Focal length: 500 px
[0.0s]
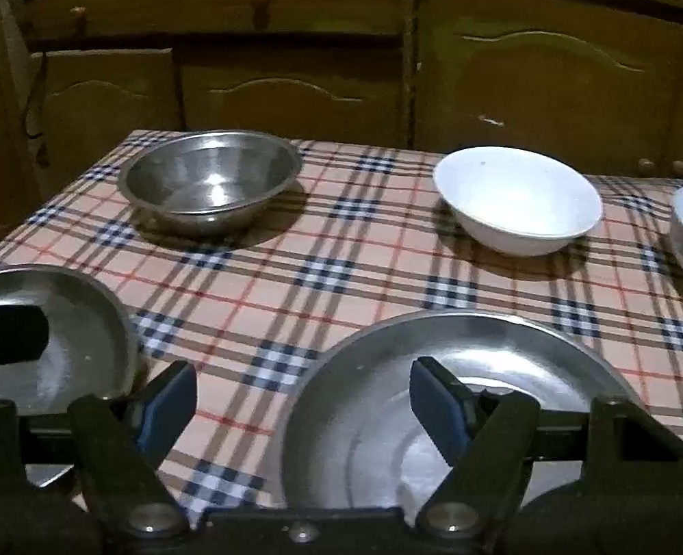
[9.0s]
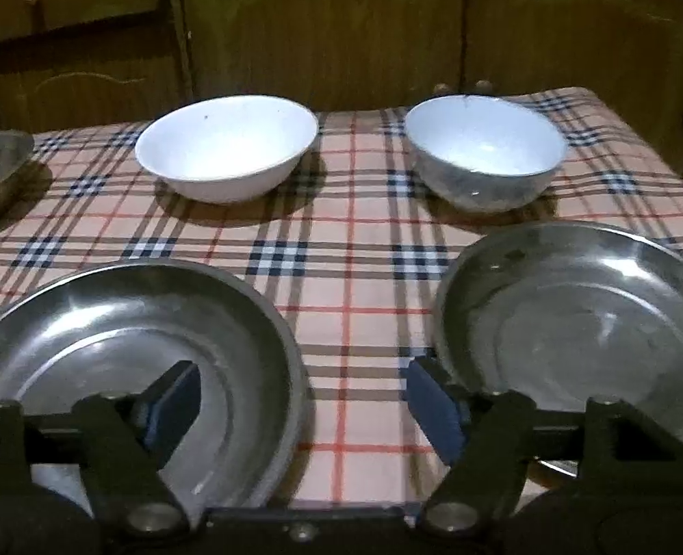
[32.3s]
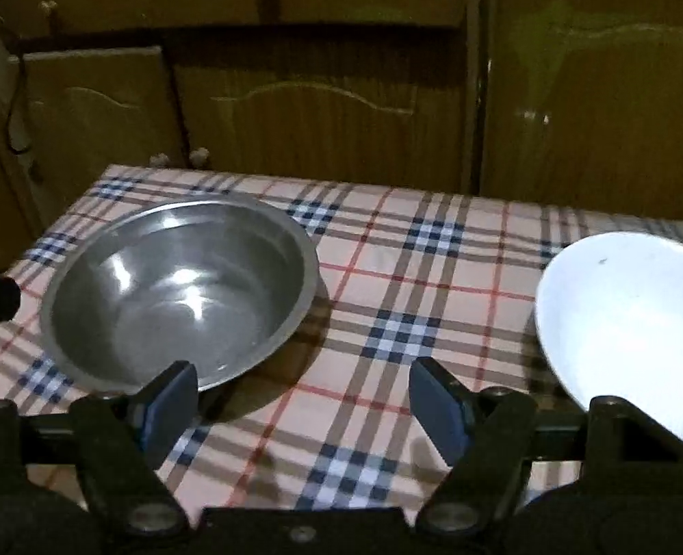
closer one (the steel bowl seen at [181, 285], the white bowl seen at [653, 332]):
The white bowl.
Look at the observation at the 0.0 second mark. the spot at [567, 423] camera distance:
85 mm.
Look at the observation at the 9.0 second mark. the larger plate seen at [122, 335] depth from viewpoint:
296 mm.
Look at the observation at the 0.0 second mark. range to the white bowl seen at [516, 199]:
464 mm.
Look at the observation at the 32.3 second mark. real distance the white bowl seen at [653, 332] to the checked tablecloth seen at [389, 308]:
171 mm.
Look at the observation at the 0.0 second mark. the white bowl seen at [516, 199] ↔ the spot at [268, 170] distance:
238 mm.
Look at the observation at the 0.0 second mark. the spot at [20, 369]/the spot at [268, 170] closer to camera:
The spot at [20, 369].
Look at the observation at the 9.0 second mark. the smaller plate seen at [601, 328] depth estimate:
295 mm.
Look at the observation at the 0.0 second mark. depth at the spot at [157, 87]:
779 mm.
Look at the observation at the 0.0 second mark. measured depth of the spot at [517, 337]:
320 mm.
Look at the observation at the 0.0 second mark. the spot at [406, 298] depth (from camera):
382 mm.
